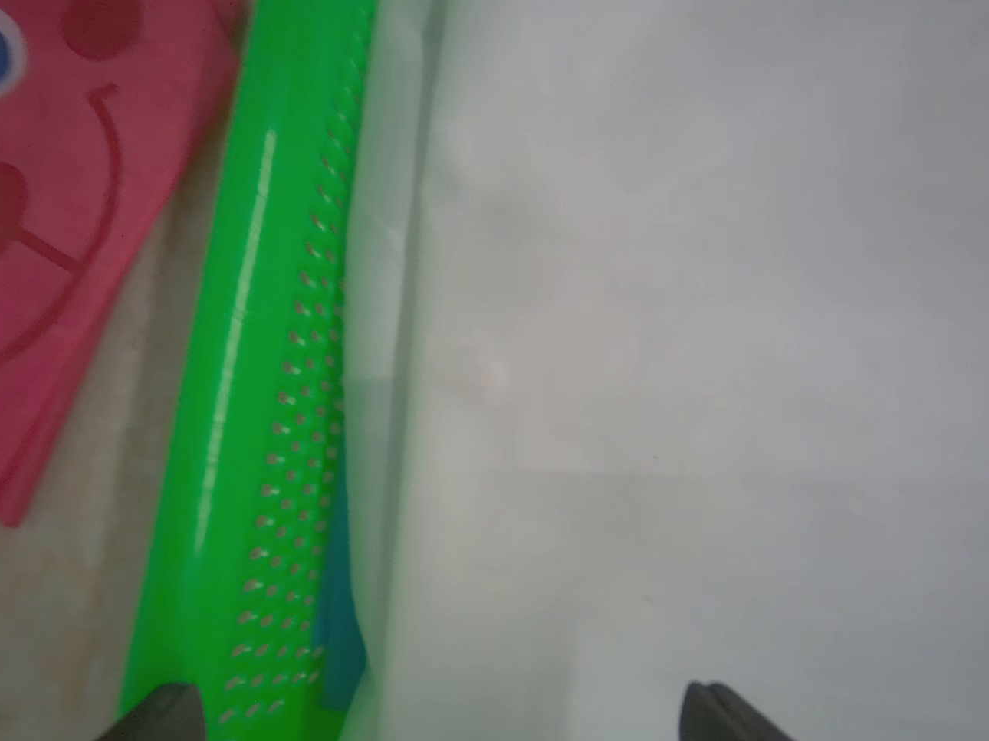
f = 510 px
Could you estimate how far the white sheet seen at (768, 224) is from the fingertips of the gripper? A rough figure will do. Tell me briefly.
Answer:
Around 0.18 m to the white sheet seen at (768, 224).
